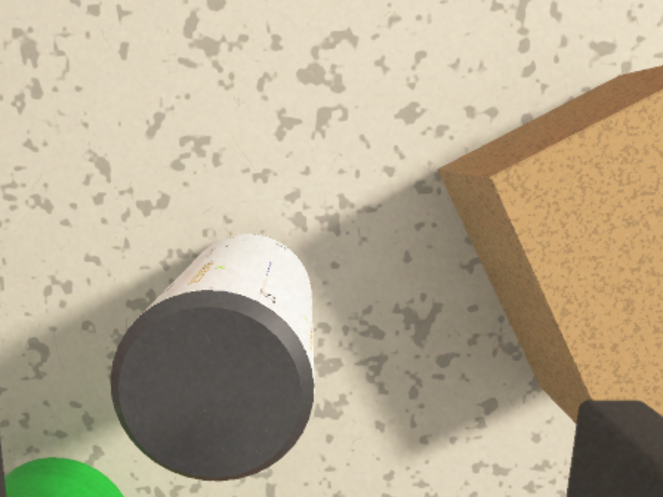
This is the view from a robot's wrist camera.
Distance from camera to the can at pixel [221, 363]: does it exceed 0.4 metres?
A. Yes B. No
B.
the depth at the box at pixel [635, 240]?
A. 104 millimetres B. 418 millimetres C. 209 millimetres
C.
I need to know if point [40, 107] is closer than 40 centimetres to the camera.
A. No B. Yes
B.
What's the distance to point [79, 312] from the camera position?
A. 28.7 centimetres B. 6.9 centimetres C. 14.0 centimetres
A.
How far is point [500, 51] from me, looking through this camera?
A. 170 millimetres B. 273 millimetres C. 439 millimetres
B.
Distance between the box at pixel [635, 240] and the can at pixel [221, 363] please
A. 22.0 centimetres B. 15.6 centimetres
B.
